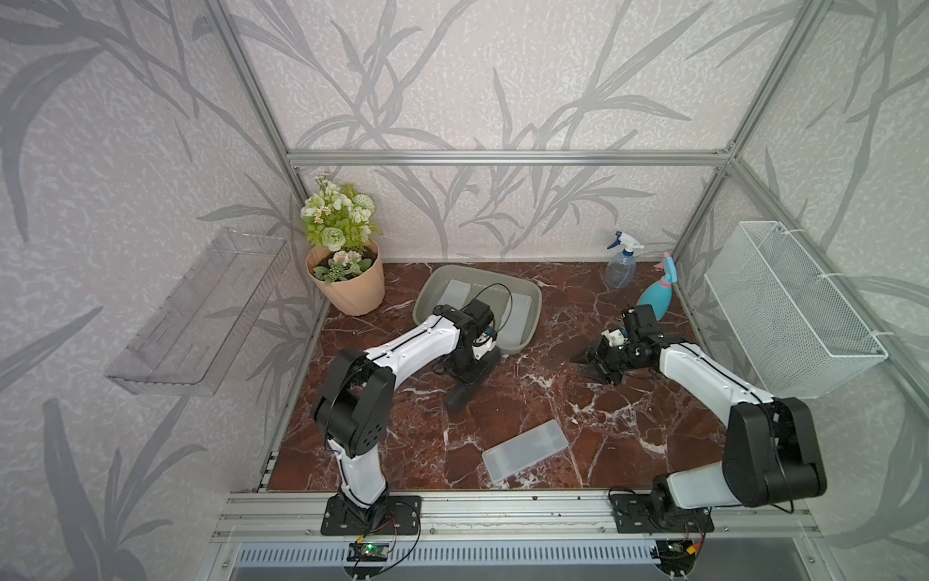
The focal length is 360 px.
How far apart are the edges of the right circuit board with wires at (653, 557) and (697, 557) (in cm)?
8.6
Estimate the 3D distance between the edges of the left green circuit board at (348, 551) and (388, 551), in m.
0.081
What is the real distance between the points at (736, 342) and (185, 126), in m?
1.211
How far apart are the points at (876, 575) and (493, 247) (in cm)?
111.5
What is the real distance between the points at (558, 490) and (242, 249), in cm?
89.2
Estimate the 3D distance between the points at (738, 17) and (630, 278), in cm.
68.0
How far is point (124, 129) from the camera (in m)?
0.557
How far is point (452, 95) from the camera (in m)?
0.860
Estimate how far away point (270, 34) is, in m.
0.760
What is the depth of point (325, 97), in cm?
86.3
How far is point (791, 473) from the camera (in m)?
0.438
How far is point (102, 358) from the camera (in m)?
0.532
